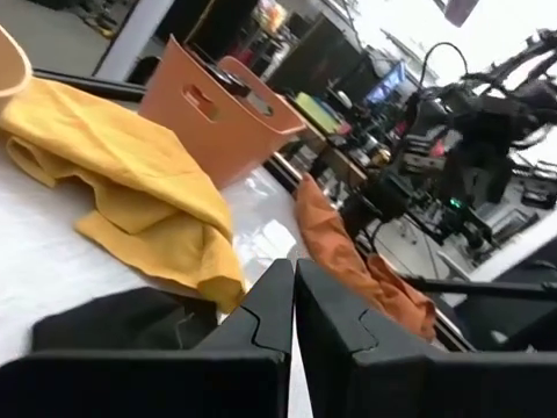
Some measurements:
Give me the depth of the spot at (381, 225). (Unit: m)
0.722m from the camera.
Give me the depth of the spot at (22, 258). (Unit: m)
0.238m from the camera.
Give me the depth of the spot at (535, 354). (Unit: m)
0.037m from the camera.
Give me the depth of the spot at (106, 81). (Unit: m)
0.486m from the camera.
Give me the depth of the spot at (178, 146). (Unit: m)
0.409m from the camera.
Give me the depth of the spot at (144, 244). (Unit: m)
0.322m from the camera.
